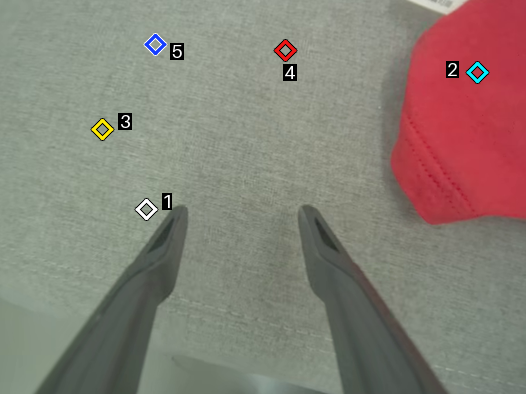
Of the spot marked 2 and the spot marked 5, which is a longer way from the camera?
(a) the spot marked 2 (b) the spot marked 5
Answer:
(b) the spot marked 5
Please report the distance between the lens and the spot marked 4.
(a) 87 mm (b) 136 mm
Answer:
(b) 136 mm
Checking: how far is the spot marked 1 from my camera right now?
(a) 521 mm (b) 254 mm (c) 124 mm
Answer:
(c) 124 mm
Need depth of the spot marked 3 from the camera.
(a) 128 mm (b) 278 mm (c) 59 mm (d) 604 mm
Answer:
(a) 128 mm
